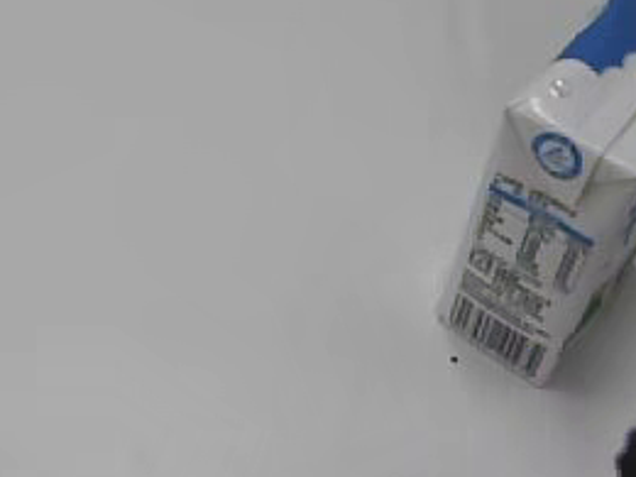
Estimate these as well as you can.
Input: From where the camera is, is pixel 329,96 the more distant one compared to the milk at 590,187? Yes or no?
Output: Yes.
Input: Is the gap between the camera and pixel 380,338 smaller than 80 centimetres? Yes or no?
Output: Yes.
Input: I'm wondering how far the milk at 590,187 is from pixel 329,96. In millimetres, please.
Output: 161
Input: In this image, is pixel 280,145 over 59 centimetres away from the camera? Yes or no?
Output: No.
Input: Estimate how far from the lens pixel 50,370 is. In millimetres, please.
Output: 370
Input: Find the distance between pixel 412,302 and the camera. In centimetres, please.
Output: 39.3
